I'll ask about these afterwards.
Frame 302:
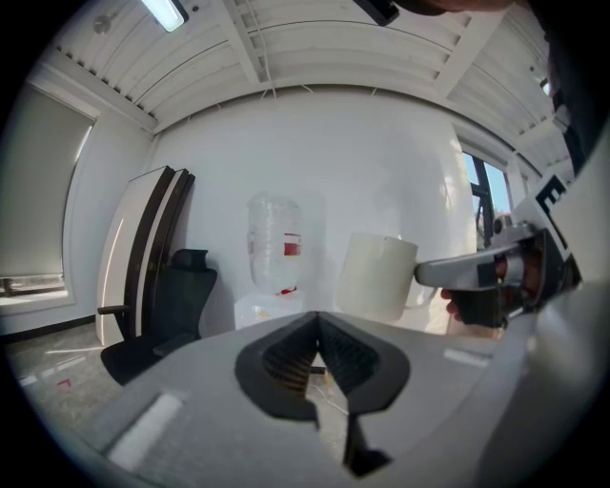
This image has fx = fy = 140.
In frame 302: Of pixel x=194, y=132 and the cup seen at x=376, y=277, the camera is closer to the cup seen at x=376, y=277.
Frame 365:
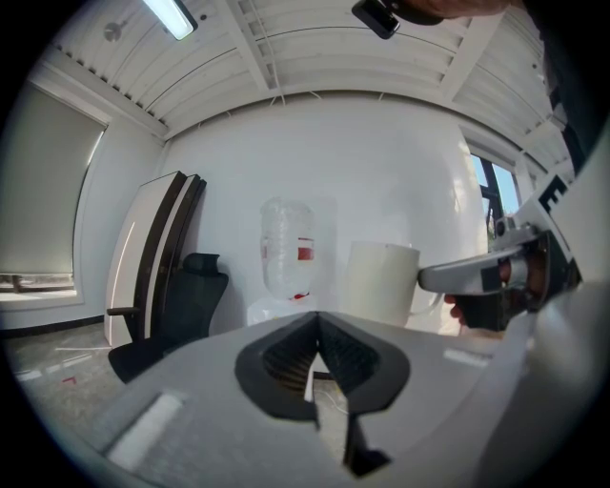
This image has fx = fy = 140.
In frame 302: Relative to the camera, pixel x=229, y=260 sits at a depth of 105.7cm.
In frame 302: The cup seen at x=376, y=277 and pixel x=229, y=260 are 117.6cm apart.
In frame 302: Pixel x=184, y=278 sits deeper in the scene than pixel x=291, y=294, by 21.1cm.
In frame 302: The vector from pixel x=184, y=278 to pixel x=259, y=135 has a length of 136.3cm.
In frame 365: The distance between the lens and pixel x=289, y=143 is 113.0cm.
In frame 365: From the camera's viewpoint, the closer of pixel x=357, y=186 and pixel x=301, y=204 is pixel x=301, y=204.
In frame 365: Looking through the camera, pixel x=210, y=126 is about 135.0cm away.
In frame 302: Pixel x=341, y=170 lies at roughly 101.4cm from the camera.
